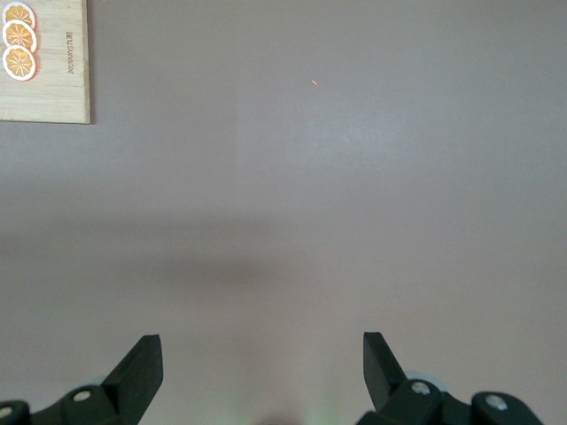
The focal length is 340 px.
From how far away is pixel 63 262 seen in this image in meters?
0.669

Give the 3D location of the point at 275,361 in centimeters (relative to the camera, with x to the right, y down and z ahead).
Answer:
(-2.0, 29.9, 69.2)

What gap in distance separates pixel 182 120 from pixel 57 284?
16.18 inches

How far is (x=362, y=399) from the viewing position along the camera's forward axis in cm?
70.0

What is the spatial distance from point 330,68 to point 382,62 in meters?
0.093

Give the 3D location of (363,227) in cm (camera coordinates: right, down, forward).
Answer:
(14.8, 2.7, 65.3)

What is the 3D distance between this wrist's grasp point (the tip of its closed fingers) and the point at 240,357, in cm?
58.1

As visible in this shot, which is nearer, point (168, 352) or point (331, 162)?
point (331, 162)

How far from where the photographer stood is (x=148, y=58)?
24.26 inches

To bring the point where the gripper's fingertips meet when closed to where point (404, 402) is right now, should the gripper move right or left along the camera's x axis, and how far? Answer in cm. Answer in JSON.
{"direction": "right", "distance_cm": 4.5}

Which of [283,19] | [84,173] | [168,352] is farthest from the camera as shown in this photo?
[168,352]

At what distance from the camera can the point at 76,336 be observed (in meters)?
0.689

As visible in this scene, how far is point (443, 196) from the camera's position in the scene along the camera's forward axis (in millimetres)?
642

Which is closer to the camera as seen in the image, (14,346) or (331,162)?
(331,162)

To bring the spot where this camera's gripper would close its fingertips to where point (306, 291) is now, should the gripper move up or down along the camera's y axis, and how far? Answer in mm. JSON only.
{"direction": "down", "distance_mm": 92}

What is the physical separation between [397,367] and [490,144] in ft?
2.087

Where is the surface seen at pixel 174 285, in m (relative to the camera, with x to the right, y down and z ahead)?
(-0.219, 0.141, 0.672)

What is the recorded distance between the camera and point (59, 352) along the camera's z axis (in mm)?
694

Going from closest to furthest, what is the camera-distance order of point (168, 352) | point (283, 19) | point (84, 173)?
point (283, 19)
point (84, 173)
point (168, 352)

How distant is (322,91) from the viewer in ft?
2.033

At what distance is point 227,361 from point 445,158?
22.90 inches

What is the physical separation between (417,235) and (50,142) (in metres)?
0.715

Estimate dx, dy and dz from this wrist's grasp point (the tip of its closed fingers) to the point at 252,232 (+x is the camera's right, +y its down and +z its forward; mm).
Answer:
(-52, -24, 493)

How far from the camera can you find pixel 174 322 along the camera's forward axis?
0.683 meters

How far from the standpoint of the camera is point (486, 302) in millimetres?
668

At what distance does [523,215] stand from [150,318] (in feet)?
2.465
